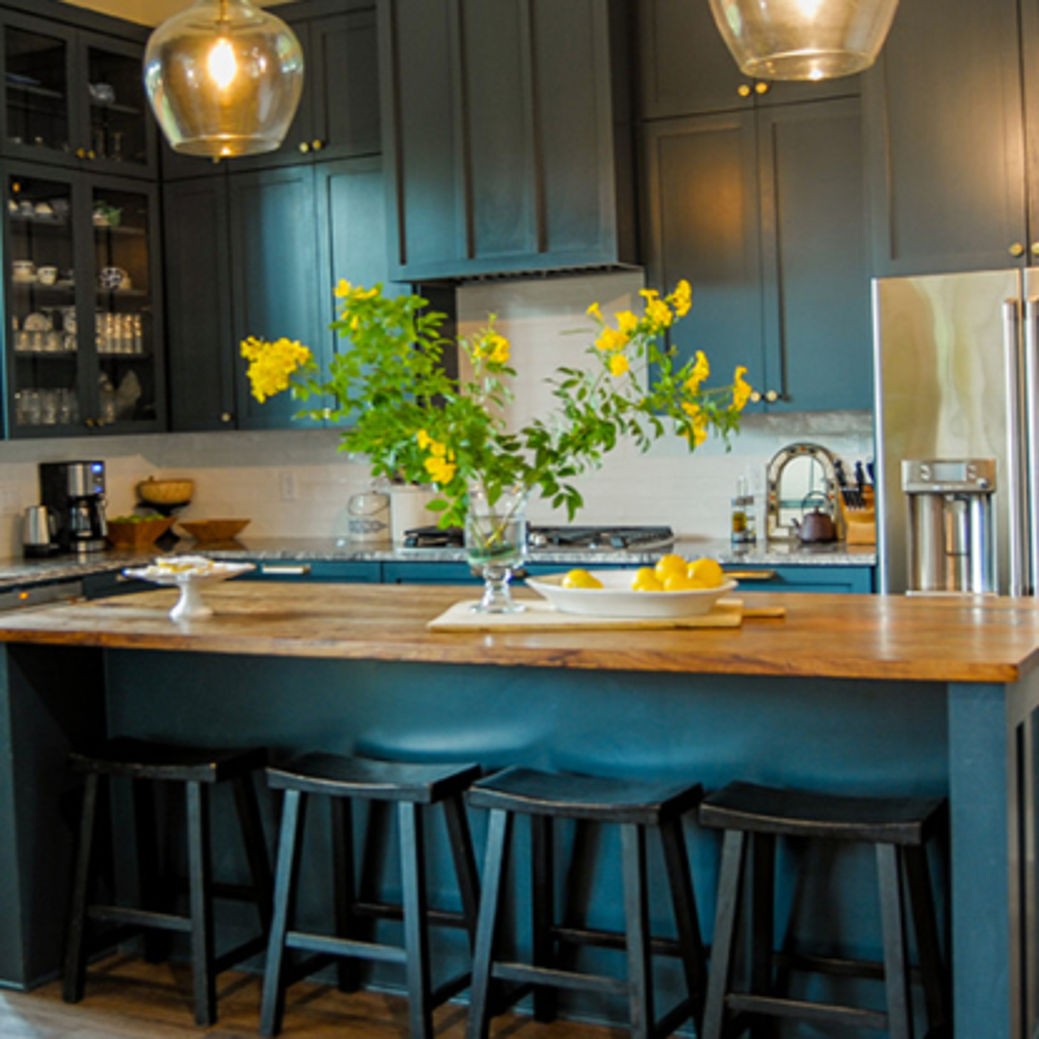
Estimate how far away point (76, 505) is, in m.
6.219
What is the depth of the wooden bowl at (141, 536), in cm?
634.8
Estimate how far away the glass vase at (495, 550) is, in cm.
354.9
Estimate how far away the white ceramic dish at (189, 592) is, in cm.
388.3
